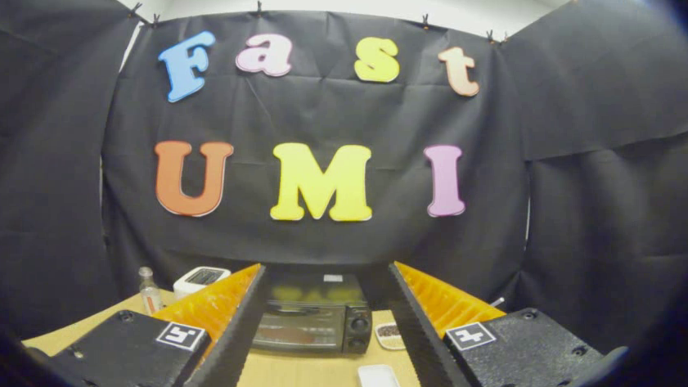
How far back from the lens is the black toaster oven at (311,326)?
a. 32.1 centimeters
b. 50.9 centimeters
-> b
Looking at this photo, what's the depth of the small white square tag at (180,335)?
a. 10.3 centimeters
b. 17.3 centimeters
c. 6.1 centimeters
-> c
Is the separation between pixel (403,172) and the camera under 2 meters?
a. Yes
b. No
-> a
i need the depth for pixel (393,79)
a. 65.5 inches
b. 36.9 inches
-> b
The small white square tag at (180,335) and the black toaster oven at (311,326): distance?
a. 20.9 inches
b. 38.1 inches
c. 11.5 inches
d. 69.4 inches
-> a
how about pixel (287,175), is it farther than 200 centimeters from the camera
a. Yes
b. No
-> b
